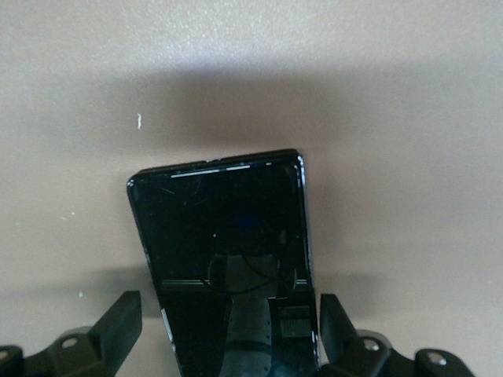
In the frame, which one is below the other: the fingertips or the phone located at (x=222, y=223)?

the fingertips

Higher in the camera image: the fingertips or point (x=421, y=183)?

point (x=421, y=183)

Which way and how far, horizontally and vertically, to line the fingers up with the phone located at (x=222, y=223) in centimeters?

0.2 centimeters left, 5.0 centimeters up

